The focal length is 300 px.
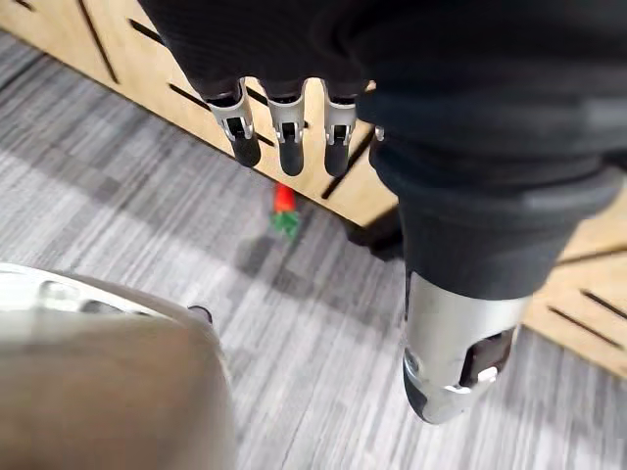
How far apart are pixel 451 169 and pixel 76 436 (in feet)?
0.486

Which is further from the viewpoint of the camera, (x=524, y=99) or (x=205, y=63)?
(x=205, y=63)

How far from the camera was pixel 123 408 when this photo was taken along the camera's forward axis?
11.8 cm

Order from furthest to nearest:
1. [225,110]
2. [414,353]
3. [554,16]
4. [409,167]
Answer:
[225,110], [414,353], [409,167], [554,16]

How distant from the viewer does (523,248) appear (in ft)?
0.173

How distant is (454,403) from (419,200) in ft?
0.196

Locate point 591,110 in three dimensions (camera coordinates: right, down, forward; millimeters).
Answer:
(37, -18, 40)

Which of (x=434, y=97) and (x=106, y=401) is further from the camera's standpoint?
(x=106, y=401)

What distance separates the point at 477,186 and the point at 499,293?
2.3cm

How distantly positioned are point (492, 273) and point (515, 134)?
0.026 m

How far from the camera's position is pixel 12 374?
11.6cm

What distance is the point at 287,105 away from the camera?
0.130 m

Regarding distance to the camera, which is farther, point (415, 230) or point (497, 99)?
point (415, 230)

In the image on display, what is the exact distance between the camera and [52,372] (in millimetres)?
122

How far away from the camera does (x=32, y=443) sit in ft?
0.322

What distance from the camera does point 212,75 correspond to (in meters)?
0.076

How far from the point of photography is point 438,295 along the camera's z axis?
0.215 ft

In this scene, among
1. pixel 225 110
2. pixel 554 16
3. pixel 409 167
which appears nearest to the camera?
pixel 554 16

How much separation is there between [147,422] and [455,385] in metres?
0.119

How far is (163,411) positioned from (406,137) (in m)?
0.144

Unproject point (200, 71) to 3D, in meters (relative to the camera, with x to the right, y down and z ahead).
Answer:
(-0.031, -0.043, 0.075)

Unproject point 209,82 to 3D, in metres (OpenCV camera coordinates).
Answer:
(-0.030, -0.043, 0.080)

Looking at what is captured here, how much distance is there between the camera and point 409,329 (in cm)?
7.9
